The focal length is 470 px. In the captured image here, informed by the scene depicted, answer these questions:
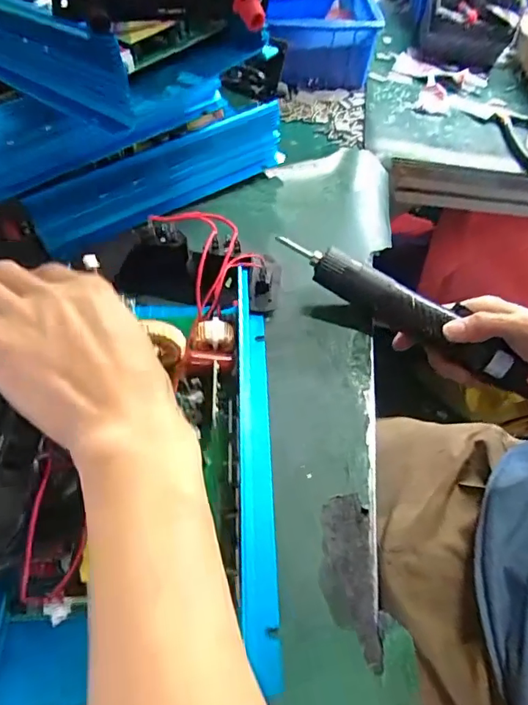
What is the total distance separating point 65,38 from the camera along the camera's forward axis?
11.86 inches

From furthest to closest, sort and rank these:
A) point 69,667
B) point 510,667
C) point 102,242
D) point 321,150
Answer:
point 321,150 > point 102,242 > point 510,667 > point 69,667

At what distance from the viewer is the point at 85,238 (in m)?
0.44

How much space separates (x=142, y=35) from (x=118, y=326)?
0.23 m

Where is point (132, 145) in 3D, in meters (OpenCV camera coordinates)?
(-0.115, -0.181, 0.411)

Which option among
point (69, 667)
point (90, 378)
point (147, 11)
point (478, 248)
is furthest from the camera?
point (478, 248)

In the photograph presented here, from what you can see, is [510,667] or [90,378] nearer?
[90,378]

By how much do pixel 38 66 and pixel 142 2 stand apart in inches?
4.31

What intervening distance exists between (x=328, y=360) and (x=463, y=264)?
32.70 inches

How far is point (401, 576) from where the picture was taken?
1.374ft

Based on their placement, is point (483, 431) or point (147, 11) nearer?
point (147, 11)

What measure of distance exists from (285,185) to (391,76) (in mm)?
288

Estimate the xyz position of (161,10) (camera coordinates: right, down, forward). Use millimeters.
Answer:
(-65, -216, 297)

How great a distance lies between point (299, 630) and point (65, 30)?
0.40 metres

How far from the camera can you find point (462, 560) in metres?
0.42

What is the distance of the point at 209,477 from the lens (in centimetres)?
30.1

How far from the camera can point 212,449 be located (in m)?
0.30

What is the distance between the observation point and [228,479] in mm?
286

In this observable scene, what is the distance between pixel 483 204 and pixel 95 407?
1.803 feet

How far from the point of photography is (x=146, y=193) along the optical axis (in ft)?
1.49

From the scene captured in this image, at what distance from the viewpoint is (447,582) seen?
1.351 ft

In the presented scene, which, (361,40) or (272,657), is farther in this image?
(361,40)

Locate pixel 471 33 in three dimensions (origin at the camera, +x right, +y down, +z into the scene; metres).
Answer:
(0.289, -0.443, 0.652)
